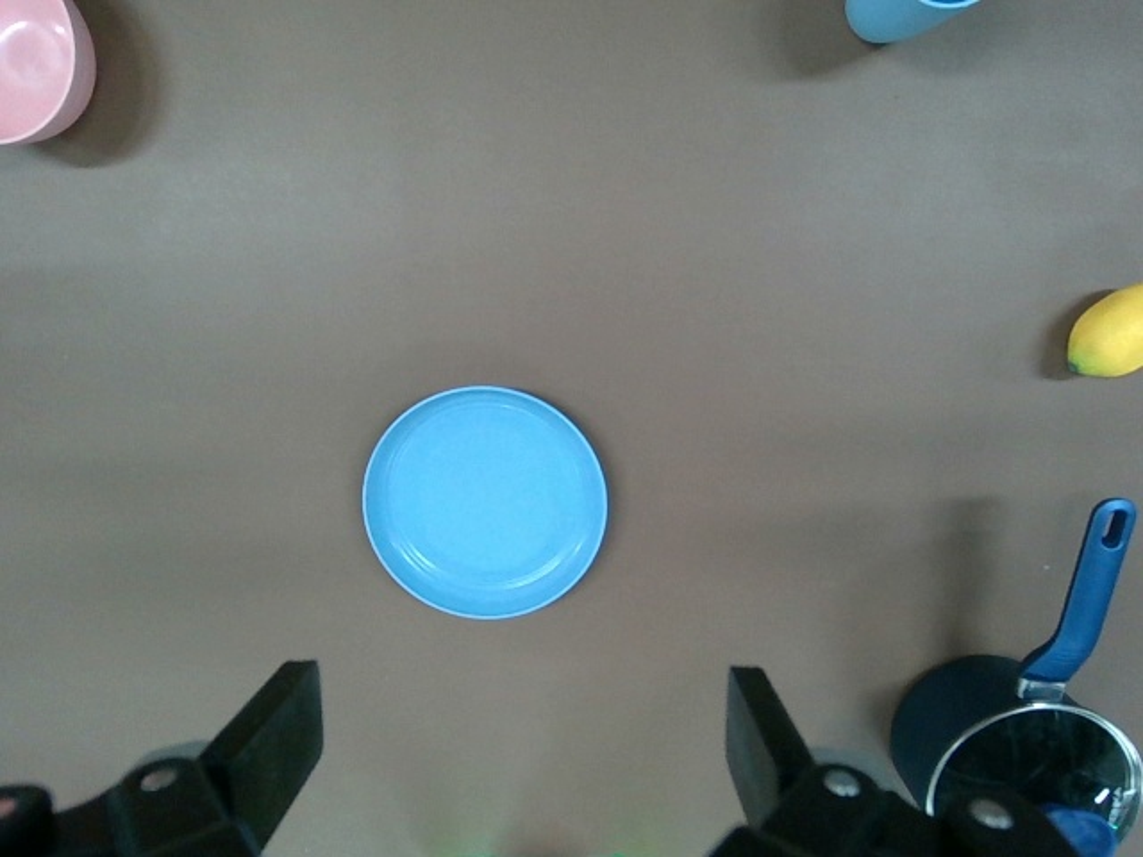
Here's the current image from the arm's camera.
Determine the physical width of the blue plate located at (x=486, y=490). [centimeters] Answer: Probably around 19.9 centimetres.
